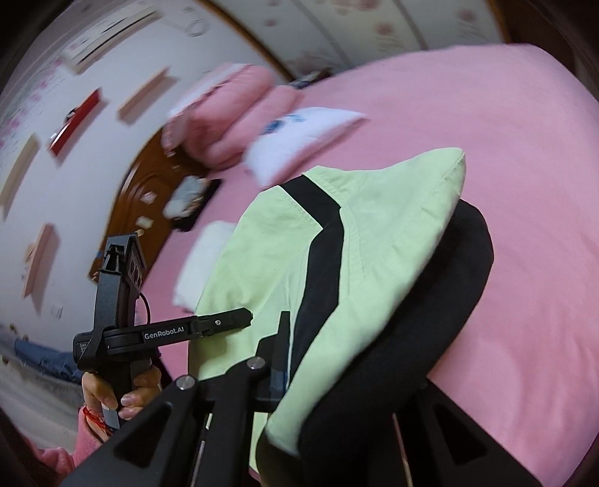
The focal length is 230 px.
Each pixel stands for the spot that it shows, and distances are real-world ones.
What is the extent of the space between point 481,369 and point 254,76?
1.471 m

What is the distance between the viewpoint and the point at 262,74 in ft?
3.280

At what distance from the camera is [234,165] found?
1.146 m

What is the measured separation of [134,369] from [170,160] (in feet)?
4.459

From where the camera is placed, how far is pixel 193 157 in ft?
3.857

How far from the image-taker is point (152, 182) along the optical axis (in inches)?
44.10

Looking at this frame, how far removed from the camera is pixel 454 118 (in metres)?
0.414

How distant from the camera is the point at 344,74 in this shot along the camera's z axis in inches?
40.87

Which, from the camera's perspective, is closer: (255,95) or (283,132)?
(283,132)

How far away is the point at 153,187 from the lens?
1132 millimetres

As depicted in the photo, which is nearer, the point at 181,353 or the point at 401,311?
the point at 401,311

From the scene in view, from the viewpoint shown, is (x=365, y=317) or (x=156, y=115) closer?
(x=365, y=317)

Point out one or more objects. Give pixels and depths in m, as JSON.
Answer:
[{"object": "wooden headboard", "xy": [139, 195], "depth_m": 1.097}]

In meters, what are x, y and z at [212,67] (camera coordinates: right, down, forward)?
(-0.664, -1.445, 1.216)

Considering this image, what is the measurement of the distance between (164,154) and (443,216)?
148.9 centimetres

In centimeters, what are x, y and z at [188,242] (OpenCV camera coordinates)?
(-52.8, -6.7, 99.8)

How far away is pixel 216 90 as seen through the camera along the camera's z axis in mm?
893

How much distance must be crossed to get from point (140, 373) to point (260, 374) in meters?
0.170
